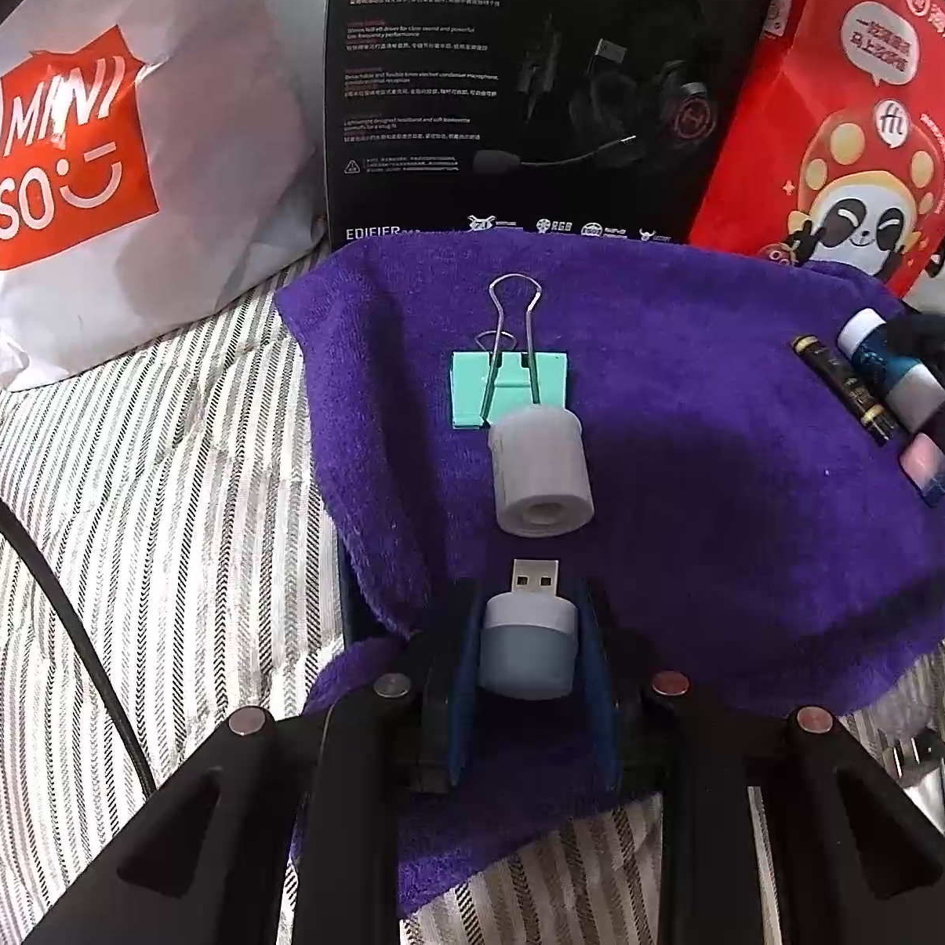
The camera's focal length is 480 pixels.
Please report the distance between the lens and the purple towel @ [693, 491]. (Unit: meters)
roughly 0.171 meters
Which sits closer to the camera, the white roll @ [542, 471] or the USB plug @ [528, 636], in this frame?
the USB plug
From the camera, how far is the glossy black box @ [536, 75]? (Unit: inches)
roughly 6.5 inches
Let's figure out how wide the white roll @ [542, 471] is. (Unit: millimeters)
roughly 27 millimeters
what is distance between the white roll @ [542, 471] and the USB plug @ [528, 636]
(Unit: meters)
roughly 0.048 meters
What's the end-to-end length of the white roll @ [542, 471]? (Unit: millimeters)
roughly 40 millimeters
